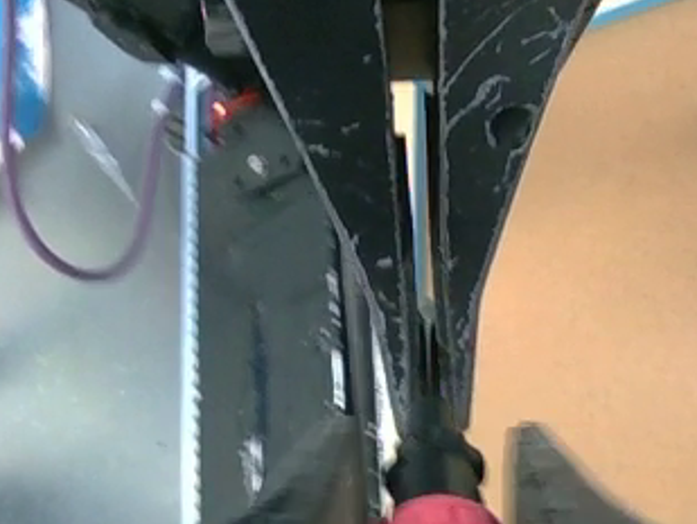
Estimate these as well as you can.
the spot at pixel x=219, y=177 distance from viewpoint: 60 cm
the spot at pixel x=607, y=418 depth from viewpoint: 37 cm
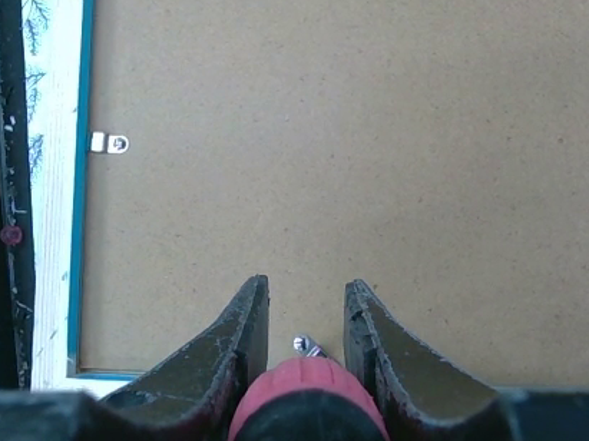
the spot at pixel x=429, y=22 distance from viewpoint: 23 cm
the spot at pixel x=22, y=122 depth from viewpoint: 26 cm
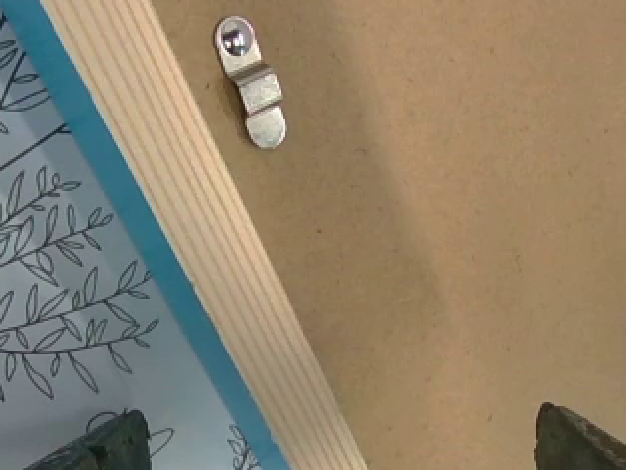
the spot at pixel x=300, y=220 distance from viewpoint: 15 cm
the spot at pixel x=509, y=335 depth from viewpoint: 19 cm
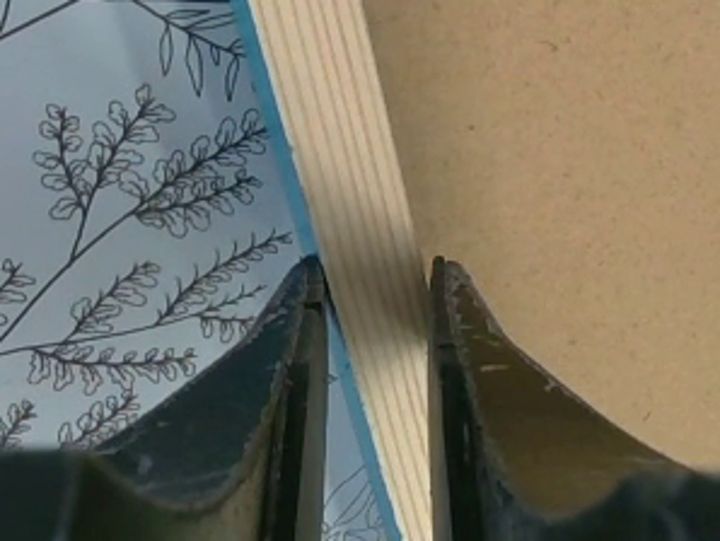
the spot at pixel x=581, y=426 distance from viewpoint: 8 cm
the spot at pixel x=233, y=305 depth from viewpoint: 16 cm
